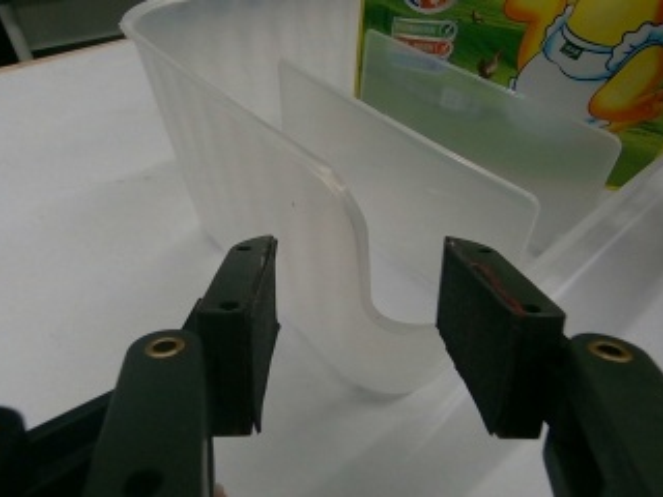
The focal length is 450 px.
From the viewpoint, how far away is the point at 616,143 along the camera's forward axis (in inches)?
7.14

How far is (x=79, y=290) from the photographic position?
183 millimetres

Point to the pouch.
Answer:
[550, 73]

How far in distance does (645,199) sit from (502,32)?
0.392 feet

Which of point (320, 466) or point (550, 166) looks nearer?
point (320, 466)

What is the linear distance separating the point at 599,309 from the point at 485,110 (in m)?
0.099

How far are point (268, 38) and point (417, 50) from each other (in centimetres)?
7.5

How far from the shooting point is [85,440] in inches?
2.44

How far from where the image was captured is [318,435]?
146 mm

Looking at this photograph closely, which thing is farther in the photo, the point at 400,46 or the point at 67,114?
the point at 67,114

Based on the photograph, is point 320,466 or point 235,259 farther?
point 320,466

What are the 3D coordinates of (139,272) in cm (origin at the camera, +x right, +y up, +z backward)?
(-8.3, -1.0, -19.1)

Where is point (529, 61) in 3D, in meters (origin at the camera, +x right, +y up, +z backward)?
(0.088, 0.084, -0.203)

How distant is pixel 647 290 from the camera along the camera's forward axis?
0.642ft

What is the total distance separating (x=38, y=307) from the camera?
0.176 m

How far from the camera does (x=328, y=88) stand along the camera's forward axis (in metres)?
0.198

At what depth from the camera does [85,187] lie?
0.752 feet

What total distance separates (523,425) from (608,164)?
149 mm
